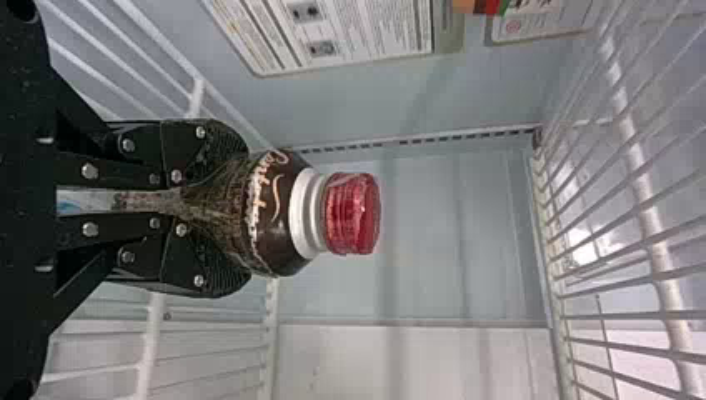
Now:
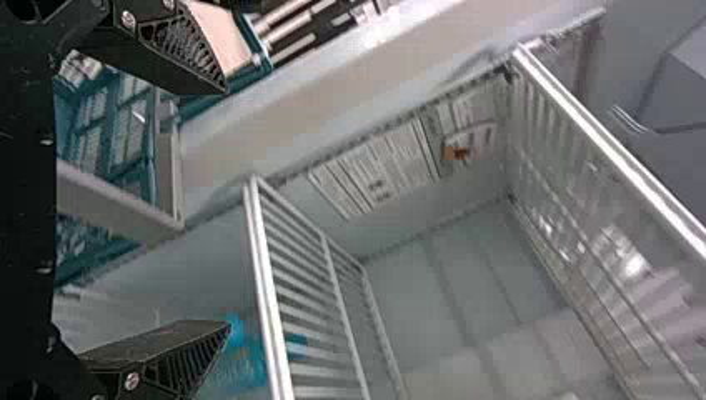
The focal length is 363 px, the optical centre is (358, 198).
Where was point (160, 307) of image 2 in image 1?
out of view
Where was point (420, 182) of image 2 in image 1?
[394, 45]
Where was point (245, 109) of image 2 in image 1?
out of view
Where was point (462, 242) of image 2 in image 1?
[435, 177]
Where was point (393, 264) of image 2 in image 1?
[330, 173]
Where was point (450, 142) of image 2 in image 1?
out of view
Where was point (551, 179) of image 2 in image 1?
[660, 106]
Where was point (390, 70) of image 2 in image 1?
out of view
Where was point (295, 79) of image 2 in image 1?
out of view
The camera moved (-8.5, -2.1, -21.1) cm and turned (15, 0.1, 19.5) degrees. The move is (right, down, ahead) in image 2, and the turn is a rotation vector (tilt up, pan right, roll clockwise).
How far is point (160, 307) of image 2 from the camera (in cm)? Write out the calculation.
Match in image 1: out of view, so can't triangulate
Estimated depth ≈ 54.3 cm
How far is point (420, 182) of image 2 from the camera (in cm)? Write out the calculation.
Match in image 1: (394, 45)
Lens distortion: small
Without the rotation = (394, 45) rotated by (-15, -0.1, -19.5) degrees = (357, 143)
Parallax in x = 357 − 420 = -63 px
Pixels from centre = 357 − 358 = -1 px
Depth = (focal length × move right − pixels from centre × move ahead) ÷ parallax = (363 × (-8.5) − (-1) × (-21.1)) ÷ (-63) = (-3085.5 − 21.1) ÷ (-63) = -3106.6 ÷ (-63) = 49.3 cm
